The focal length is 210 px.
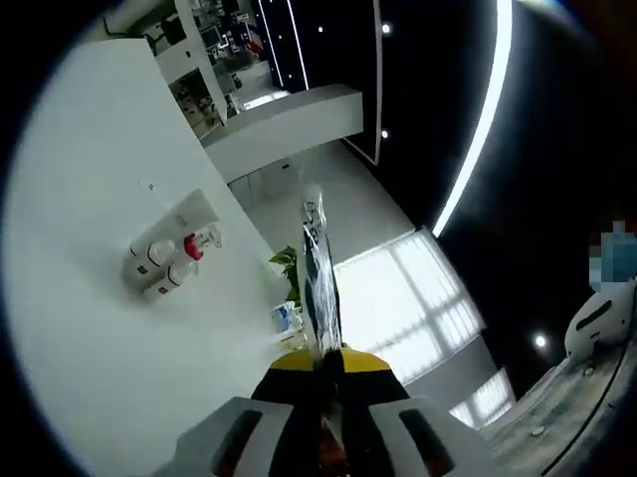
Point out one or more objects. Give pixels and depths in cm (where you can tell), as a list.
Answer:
- green potted plant (286, 266): 115.6 cm
- white bench (91, 298)
- white tube (161, 252): 22.0 cm
- red cap (193, 250): 26.8 cm

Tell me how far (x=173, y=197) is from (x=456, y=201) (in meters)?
2.173

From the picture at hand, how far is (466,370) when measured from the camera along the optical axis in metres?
1.910

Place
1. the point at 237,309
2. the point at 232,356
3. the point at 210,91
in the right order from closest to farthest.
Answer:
1. the point at 232,356
2. the point at 237,309
3. the point at 210,91

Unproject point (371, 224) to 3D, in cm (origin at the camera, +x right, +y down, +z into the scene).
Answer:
(60.5, -38.2, 286.7)

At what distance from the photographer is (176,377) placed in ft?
0.742

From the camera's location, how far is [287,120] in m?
2.207

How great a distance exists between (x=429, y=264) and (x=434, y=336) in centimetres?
93.5

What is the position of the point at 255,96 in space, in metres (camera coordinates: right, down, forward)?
(-2.026, -4.306, 4.415)

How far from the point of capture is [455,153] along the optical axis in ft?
6.205

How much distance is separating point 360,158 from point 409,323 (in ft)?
9.120

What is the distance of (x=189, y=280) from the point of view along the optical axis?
0.408 metres

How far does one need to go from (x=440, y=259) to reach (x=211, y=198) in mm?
2721

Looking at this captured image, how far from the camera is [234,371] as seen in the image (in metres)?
0.404

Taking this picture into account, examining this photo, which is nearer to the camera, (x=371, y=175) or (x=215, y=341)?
(x=215, y=341)

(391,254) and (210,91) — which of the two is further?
(391,254)

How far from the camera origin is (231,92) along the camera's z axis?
246.9cm

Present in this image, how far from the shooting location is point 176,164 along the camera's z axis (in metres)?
0.500
